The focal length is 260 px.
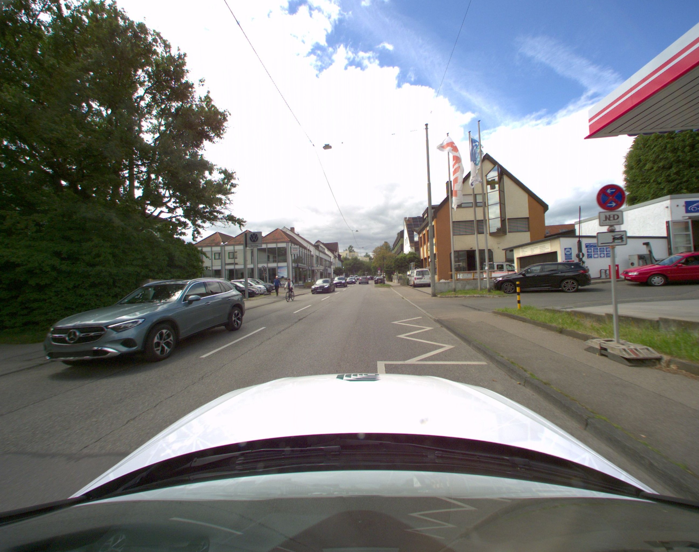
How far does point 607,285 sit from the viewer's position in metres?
13.6

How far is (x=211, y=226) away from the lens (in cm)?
1494

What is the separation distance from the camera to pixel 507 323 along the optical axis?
23.0ft

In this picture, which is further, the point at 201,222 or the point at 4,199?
the point at 201,222

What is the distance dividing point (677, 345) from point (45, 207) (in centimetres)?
1715

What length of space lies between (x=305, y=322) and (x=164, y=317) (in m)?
4.17

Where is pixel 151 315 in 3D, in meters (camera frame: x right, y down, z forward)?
(-4.00, 0.80, 5.16)

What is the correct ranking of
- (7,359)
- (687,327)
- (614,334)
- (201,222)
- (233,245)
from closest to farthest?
(687,327) < (614,334) < (7,359) < (201,222) < (233,245)

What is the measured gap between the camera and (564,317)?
6237 mm

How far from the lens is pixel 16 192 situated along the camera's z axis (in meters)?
9.84

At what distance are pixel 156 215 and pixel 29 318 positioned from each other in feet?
18.9

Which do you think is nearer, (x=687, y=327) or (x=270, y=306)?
(x=687, y=327)

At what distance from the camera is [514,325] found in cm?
665

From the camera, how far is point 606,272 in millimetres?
15880

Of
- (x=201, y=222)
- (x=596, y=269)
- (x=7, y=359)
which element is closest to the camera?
(x=7, y=359)

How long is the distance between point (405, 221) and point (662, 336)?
47.4 m

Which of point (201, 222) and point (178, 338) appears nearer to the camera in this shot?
point (178, 338)

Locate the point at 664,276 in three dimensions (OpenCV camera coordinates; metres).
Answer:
(14.41, 0.11, 12.13)

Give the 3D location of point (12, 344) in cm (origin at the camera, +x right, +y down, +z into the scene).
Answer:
(-906, 184, 693)

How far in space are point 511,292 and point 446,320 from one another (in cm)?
858

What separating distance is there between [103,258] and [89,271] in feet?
2.77

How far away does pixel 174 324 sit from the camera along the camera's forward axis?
5524 mm

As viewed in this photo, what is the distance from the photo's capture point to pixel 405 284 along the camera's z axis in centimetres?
3405
